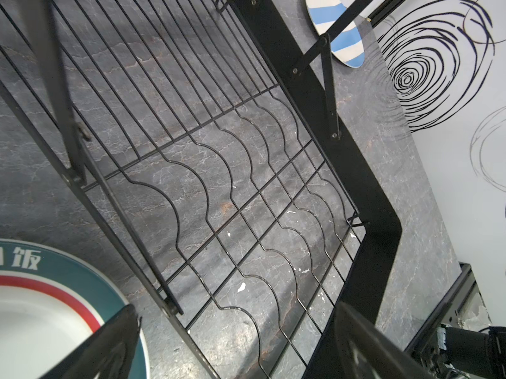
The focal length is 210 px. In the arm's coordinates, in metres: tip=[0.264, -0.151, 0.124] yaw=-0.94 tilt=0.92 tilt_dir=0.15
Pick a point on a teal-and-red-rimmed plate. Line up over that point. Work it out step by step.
Teal-and-red-rimmed plate: at (23, 300)
Going straight down, the gripper lands at: (172, 288)
Offset right in the picture ≈ -0.097 m
Offset up in the picture ≈ -0.001 m
Picture right, in the arm's axes = (cos(yaw), sin(yaw)) = (cos(-0.94), sin(-0.94)) = (0.590, -0.808)
Picture up, in the arm's axes = (-sin(yaw), cos(yaw)) = (0.808, 0.590)
Move = offset right × picture right + offset up × picture up = -0.097 × (0.590, -0.808) + (-0.001) × (0.808, 0.590) = (-0.058, 0.078) m
Target = tip + move = (0.264, -0.151) + (-0.058, 0.078) = (0.206, -0.073) m
Length of the move = √((-0.058)² + 0.078²) = 0.097 m
Lined up to begin with (within 0.02 m)? 0.097 ≥ 0.02, so no
